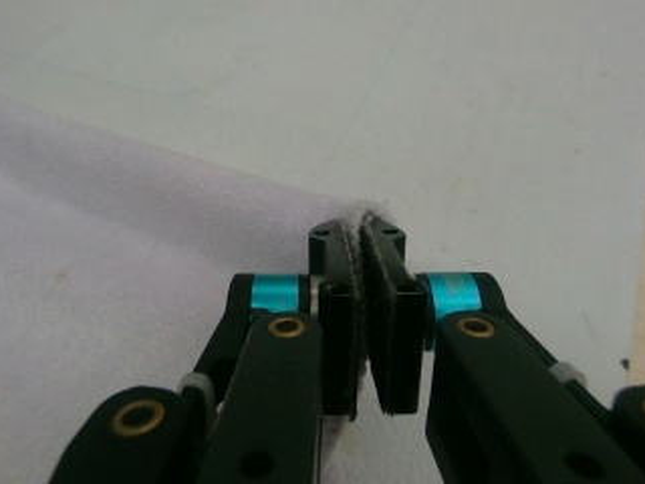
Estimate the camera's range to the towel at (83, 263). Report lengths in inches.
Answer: 6.8 inches.
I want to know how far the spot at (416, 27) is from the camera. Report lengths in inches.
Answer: 9.4 inches.
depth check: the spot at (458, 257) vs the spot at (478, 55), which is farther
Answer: The spot at (478, 55).
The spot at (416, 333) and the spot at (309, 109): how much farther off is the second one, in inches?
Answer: 5.2 inches.
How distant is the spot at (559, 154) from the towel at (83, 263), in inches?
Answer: 7.9 inches.
